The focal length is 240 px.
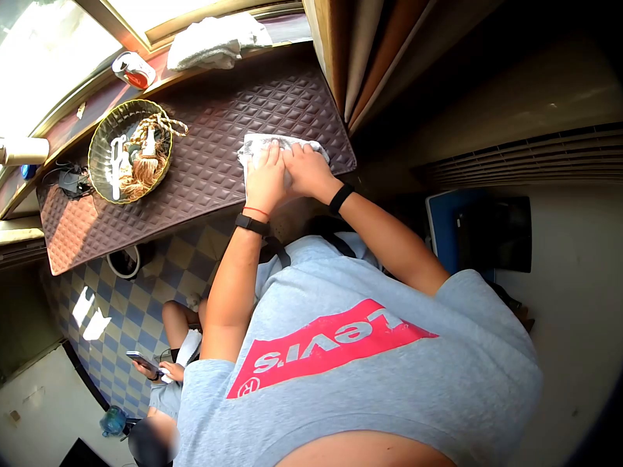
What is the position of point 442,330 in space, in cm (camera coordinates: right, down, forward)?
(14.8, 10.7, 22.1)

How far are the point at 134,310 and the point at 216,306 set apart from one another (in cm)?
167.4

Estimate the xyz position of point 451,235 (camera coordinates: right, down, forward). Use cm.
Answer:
(60.8, 1.2, 90.1)

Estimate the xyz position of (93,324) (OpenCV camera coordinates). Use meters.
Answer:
(-1.972, 0.865, 1.381)

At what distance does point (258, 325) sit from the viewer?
0.354m

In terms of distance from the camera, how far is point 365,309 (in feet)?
0.941

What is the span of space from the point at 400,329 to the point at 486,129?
0.560 metres

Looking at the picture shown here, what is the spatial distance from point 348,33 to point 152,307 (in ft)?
6.273

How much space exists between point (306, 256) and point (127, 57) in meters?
0.597

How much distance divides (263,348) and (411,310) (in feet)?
0.663

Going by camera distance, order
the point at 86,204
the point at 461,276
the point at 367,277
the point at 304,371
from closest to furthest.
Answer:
the point at 304,371, the point at 461,276, the point at 367,277, the point at 86,204

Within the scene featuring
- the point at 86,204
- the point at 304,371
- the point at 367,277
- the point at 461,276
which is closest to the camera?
the point at 304,371

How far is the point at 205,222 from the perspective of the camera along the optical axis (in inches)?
53.46

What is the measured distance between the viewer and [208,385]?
253 millimetres

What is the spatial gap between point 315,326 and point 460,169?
0.656 meters

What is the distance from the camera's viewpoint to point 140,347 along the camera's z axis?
1464mm

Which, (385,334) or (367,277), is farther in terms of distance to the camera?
(367,277)

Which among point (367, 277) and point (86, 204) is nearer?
point (367, 277)

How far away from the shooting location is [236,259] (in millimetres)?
406

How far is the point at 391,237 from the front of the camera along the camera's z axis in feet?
1.327

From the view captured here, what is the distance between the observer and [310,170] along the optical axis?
467 mm

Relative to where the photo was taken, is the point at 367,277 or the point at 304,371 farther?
the point at 367,277

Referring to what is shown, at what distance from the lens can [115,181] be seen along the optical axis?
42.6 centimetres
